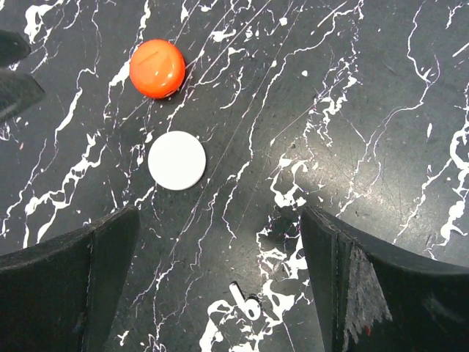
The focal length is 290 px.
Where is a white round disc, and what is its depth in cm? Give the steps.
Location: (176, 155)
Endpoints: (176, 131), (176, 190)
Size in the image = 190 - 131 = 59 px
Physical size ≈ 4.9 cm
Depth = focal length · physical size / size in the image = 290 · 4.9 / 59 = 24.1 cm
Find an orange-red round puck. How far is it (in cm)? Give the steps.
Location: (157, 62)
Endpoints: (157, 39), (157, 97)
Size in the image = 97 - 39 = 58 px
Physical size ≈ 4.8 cm
Depth = focal length · physical size / size in the image = 290 · 4.8 / 58 = 24.0 cm
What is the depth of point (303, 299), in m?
0.227
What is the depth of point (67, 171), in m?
0.283
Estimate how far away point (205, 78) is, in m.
0.252
